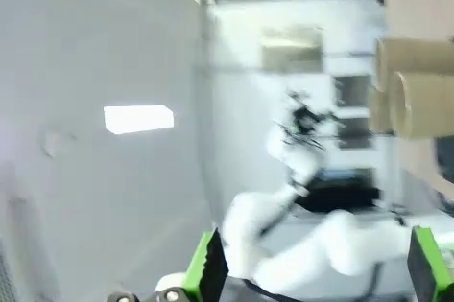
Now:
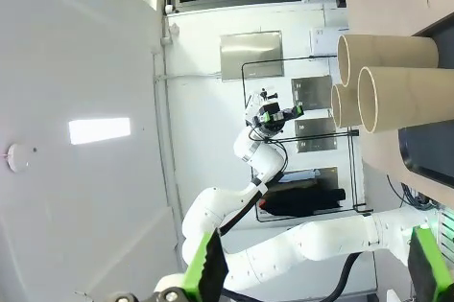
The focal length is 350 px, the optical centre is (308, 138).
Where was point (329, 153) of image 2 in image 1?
[369, 153]
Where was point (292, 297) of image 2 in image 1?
[323, 296]
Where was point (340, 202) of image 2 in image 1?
[378, 203]
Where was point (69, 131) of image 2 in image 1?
[105, 118]
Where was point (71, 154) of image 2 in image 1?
[110, 144]
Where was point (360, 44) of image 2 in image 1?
[397, 48]
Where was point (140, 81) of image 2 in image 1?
[180, 74]
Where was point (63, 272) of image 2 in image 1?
[94, 258]
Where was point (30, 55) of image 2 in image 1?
[69, 45]
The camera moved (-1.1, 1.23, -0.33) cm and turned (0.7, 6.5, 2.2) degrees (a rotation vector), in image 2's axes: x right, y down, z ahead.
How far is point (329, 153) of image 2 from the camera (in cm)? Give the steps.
In image 1: (369, 153)
Lens distortion: small
With the camera's turn undone = (369, 153) rotated by (-0.7, -6.5, -2.2) degrees = (329, 155)
Disparity in y = 155 - 153 = 2 px, too small to triangulate
Depth by eye ≈ 438.2 cm
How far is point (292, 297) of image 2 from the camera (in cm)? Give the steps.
In image 1: (323, 296)
Lens distortion: too large to triangulate
Depth by eye ≈ 443.3 cm
